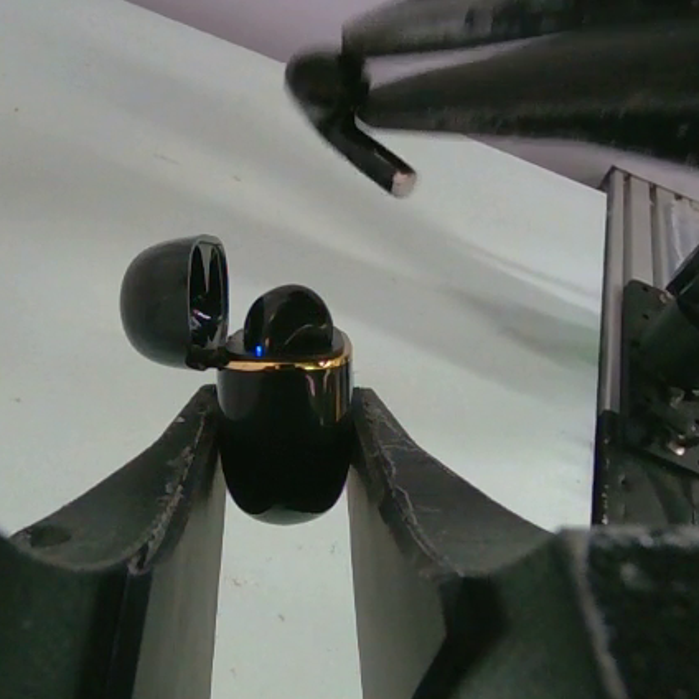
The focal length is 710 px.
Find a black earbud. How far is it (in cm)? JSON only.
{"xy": [282, 361], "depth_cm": 10.9}
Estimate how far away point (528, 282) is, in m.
0.60
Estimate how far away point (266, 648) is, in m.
0.34
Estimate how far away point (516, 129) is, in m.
0.11
